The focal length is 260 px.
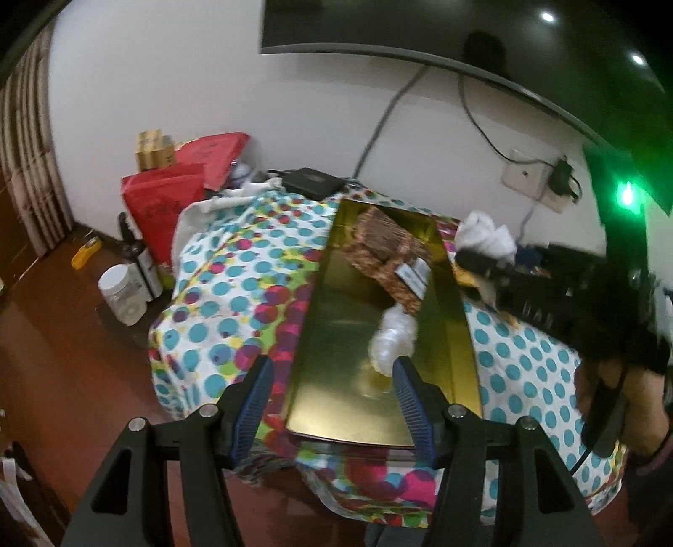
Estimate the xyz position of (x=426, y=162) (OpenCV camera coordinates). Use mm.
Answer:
(194, -263, 461)

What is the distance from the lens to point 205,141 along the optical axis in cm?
51.0

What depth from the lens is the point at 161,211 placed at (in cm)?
37.4

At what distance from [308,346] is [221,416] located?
7.18 inches

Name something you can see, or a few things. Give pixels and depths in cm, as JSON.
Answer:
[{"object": "brown patterned box", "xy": [379, 248], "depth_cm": 27.2}, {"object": "polka-dot cloth", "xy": [219, 303], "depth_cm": 28.6}, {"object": "jar", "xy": [122, 295], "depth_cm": 36.9}, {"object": "black box", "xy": [311, 181], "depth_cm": 50.0}]

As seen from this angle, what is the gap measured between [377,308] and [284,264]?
137mm

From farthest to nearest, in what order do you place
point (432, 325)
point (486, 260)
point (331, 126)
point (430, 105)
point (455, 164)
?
point (331, 126), point (455, 164), point (430, 105), point (432, 325), point (486, 260)

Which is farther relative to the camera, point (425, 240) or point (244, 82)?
point (244, 82)

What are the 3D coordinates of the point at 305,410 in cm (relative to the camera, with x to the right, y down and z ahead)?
(-2.4, 10.5, 20.8)

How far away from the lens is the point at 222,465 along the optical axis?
0.060 meters

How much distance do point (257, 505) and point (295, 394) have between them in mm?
682

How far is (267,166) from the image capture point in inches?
23.25

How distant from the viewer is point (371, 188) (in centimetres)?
54.6

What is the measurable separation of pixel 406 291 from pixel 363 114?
1.289ft

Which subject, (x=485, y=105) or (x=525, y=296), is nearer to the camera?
(x=525, y=296)

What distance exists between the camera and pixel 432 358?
25.6 centimetres

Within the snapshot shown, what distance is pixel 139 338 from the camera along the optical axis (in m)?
0.396

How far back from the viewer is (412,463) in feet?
0.589
